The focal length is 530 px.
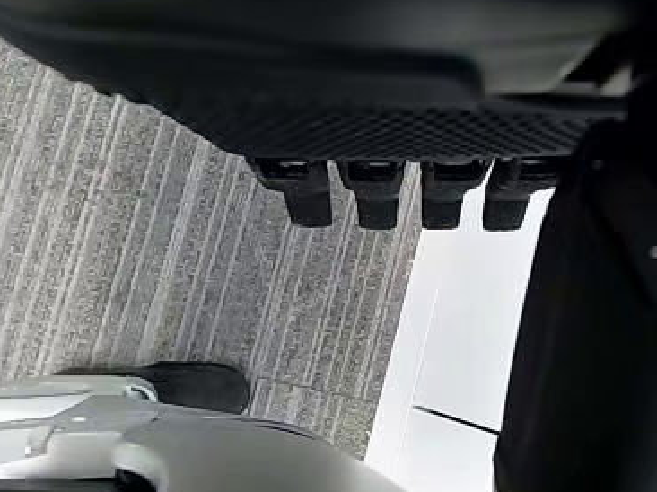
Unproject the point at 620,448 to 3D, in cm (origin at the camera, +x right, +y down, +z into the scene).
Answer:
(2.6, 1.8, 4.2)

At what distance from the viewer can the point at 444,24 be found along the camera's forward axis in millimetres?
47

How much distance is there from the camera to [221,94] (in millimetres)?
67

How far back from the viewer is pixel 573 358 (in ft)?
0.15

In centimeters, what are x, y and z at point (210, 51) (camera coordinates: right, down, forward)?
(-1.1, -1.8, 5.5)

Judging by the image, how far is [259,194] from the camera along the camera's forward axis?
63.3 centimetres

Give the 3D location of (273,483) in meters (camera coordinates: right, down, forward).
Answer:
(-0.007, 0.031, 0.069)

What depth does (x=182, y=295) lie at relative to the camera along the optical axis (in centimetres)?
59.8

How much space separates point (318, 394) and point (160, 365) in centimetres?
17.5

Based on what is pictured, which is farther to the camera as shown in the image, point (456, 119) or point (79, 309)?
point (79, 309)

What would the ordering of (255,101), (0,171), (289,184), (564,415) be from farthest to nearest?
(0,171)
(289,184)
(255,101)
(564,415)

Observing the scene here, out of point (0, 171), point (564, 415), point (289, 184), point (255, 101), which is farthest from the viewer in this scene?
point (0, 171)

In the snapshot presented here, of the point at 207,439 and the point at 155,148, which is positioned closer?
the point at 207,439

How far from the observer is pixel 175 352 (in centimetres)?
59.0

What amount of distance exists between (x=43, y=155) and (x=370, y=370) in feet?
1.33

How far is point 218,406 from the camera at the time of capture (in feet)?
1.92

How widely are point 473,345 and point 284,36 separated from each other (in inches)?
17.92

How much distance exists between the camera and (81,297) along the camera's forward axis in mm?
572

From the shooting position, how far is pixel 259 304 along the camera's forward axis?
0.62m

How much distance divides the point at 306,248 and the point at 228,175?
11.5 cm

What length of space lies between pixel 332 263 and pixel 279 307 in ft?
0.28

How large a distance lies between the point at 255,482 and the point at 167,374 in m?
0.54

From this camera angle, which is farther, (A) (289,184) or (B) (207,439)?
(A) (289,184)
